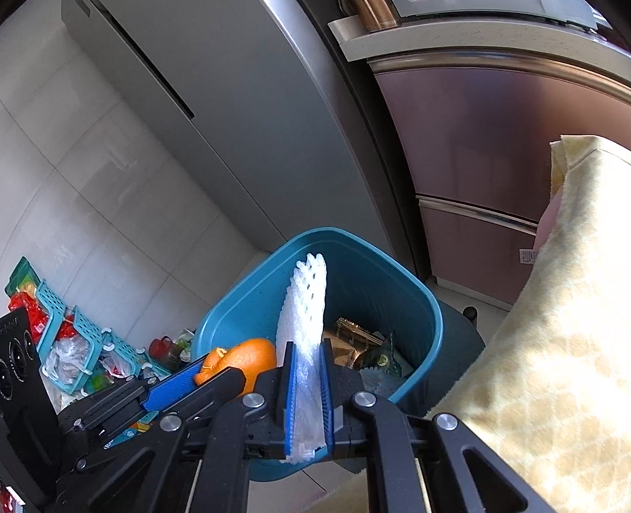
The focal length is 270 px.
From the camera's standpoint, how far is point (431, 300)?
16.4 cm

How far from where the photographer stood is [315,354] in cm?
11.4

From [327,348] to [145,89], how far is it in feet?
3.274

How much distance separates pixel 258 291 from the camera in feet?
0.903

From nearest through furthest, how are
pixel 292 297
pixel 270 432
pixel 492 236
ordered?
pixel 270 432, pixel 292 297, pixel 492 236

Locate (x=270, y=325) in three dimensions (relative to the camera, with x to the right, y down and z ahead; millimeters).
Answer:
(-53, 81, 301)

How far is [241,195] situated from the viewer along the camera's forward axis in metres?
0.954

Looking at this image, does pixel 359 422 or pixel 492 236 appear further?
pixel 492 236

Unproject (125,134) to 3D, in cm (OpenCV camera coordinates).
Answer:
(-80.8, -55.8, 84.7)

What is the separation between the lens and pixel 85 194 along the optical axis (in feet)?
2.609

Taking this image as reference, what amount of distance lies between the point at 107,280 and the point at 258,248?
82.3 centimetres

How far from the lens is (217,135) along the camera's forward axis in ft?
2.240

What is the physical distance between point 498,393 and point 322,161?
1.739 ft

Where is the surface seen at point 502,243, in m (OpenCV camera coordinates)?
(0.412, -0.040, 0.483)

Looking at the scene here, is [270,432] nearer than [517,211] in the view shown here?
Yes

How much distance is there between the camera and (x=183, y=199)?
1129mm

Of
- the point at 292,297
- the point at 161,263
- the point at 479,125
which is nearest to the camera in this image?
the point at 292,297

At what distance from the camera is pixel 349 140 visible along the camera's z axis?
0.453m

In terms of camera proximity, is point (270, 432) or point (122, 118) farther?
point (122, 118)

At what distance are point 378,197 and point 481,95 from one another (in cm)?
31.2

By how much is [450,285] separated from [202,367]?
779mm

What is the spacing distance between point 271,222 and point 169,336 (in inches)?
33.14

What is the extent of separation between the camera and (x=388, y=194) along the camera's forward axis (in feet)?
1.880
